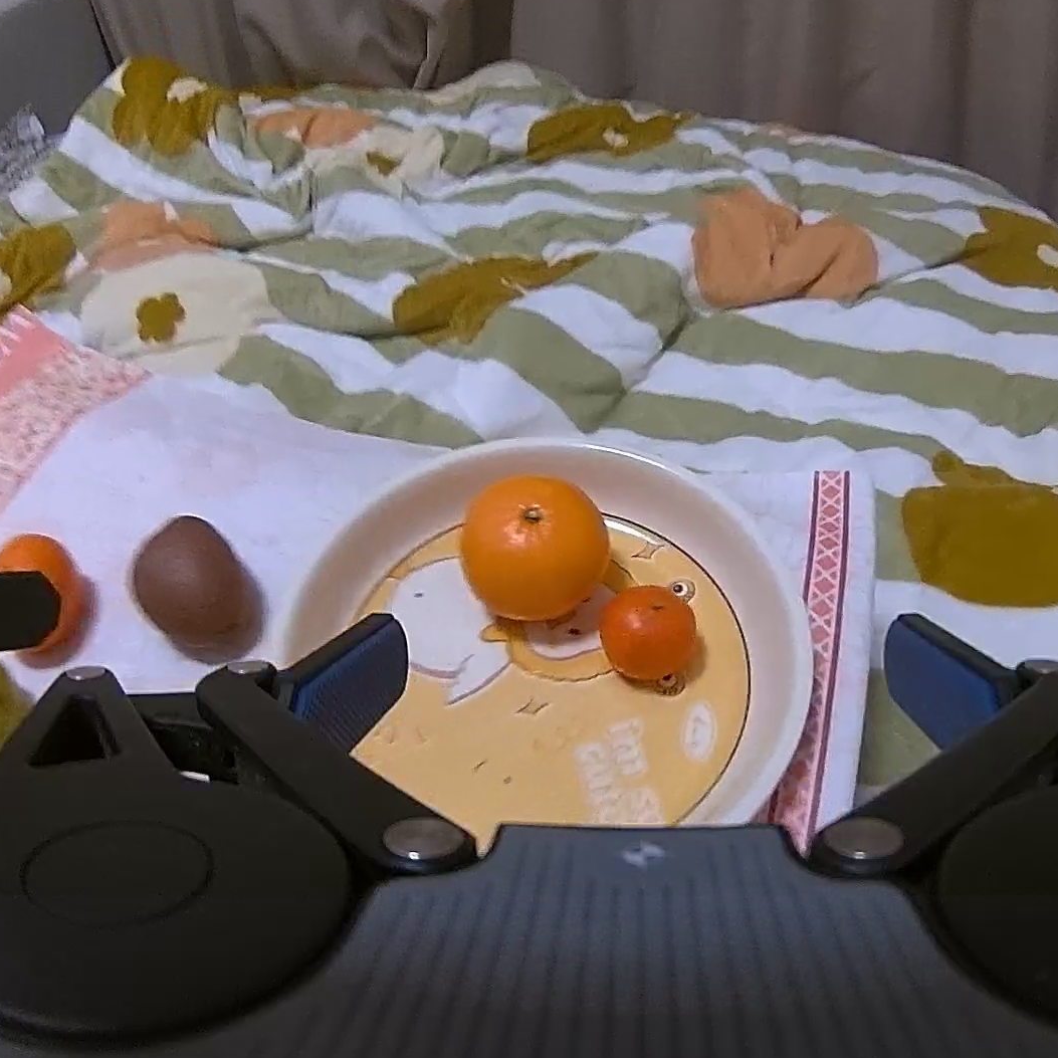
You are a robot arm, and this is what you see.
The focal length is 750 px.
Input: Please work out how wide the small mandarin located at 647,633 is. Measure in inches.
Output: Close to 1.5 in.
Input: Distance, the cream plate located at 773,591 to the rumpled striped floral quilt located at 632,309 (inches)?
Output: Approximately 19.3 in.
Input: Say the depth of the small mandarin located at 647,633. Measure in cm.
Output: Approximately 26.9 cm.
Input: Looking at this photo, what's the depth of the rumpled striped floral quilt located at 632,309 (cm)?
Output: About 73.2 cm.
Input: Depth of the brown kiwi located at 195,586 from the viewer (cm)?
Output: 27.2 cm, roughly.
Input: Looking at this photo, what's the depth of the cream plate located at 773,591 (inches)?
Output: Depth: 11.2 in.
